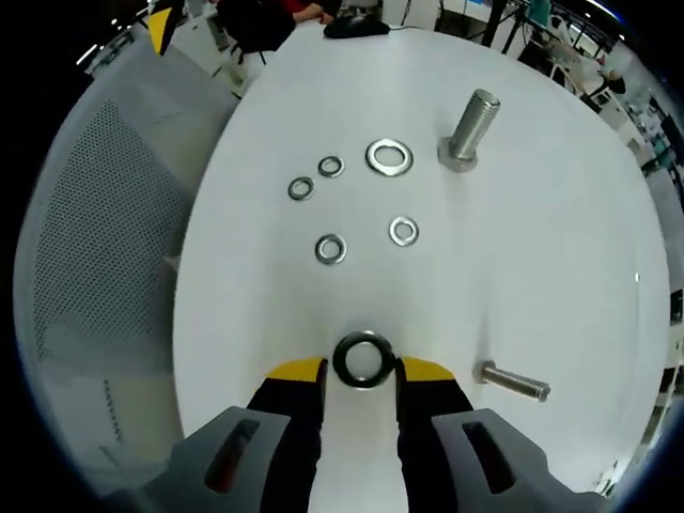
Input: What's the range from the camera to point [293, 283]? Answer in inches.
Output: It's roughly 5.2 in from the lens.
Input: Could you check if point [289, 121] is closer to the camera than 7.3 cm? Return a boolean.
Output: false
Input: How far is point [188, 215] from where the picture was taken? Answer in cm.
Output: Looks like 15.6 cm.
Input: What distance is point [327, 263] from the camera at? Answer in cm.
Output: It's about 13.4 cm away.
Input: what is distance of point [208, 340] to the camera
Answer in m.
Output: The depth is 0.124 m.
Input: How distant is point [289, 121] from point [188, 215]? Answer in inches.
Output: Around 4.7 in, point to point.
